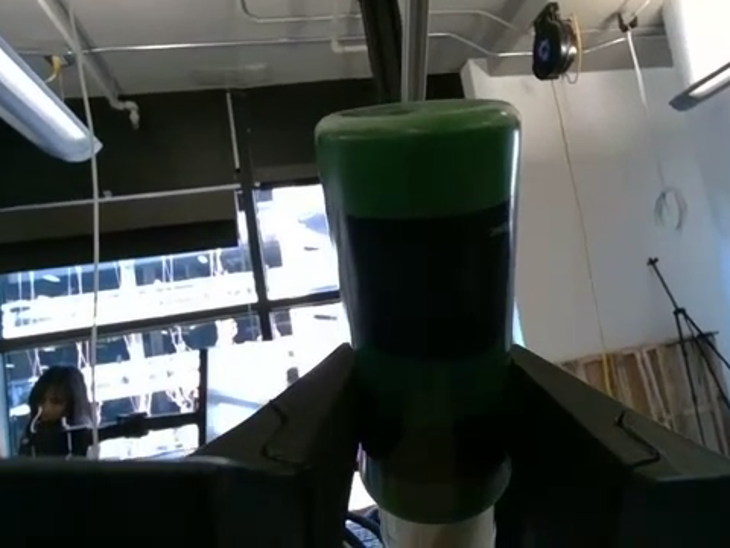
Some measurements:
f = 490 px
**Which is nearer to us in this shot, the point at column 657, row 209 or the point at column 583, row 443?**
The point at column 583, row 443.

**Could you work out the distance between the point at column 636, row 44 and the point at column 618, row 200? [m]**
Around 1.10 m.

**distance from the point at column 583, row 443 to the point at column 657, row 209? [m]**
Around 3.66 m.

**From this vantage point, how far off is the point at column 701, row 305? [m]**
Around 3.17 m.

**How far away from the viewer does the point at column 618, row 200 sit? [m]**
Around 3.22 m.

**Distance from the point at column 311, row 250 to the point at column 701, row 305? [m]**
Around 2.63 m.

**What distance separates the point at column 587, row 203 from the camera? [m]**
Around 3.21 m.

